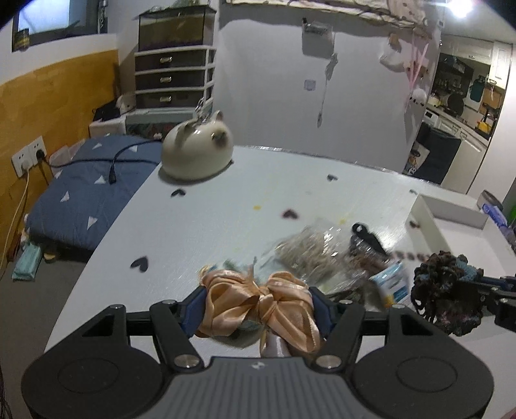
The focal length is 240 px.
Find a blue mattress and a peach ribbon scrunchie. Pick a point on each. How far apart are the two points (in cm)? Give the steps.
Blue mattress: pixel (79, 205), depth ≈ 55.9 cm
Peach ribbon scrunchie: pixel (282, 304), depth ≈ 12.7 cm
Offset in the image plane ≈ 54.7 cm
Depth offset = 55.9 - 12.7 = 43.2 cm
Distance = √(offset in the image plane² + depth offset²) = √(54.7² + 43.2²) = 69.7 cm
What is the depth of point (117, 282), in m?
0.293
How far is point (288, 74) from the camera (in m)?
0.964
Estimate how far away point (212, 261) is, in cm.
34.1
